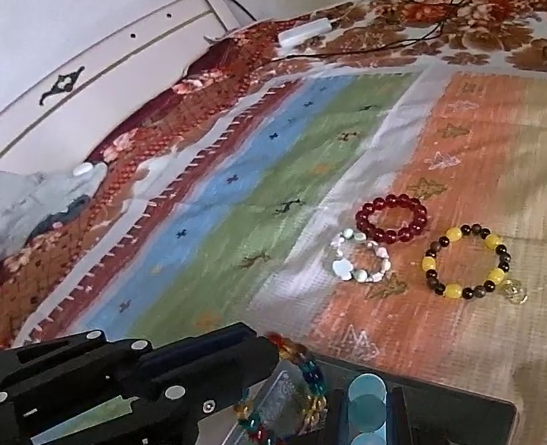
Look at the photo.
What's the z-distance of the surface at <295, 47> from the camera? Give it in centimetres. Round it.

100

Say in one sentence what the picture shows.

A black gripper is at a multicoloured beaded bracelet near a dark container, with three more bracelets lying on a striped cloth.

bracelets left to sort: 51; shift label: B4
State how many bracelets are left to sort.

There are 51 bracelets left to sort.

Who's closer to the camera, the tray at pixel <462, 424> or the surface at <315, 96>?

tray at pixel <462, 424>

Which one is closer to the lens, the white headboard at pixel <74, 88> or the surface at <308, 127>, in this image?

surface at <308, 127>

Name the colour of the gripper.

Black

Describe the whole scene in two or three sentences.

A striped cloth with small stitched-looking figures covers a surface, with floral fabric along its far edges and a white panel at the upper left. Three beaded bracelets lie on the cloth, while a multicoloured beaded one is at the black gripper in the foreground. A dark container sits at the bottom of the view, near the gripper.

